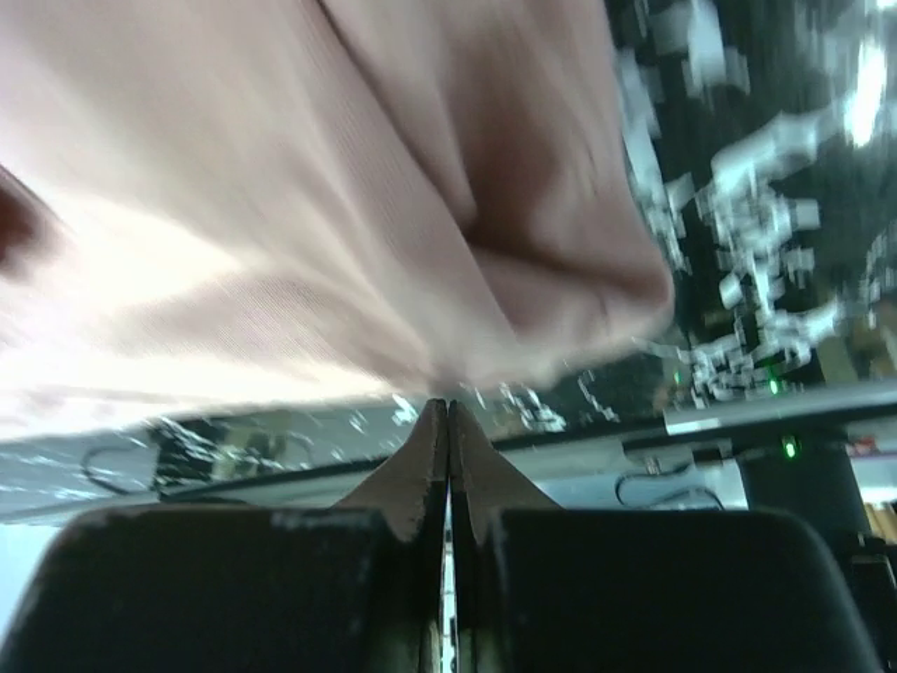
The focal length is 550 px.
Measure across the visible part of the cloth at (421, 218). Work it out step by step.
Actual span ≈ 11.3 cm
Endpoints: (44, 218), (639, 218)
Apparent span = 639 − 44 = 595 px
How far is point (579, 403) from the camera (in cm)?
29.7
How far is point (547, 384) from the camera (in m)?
0.268
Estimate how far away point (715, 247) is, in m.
0.159
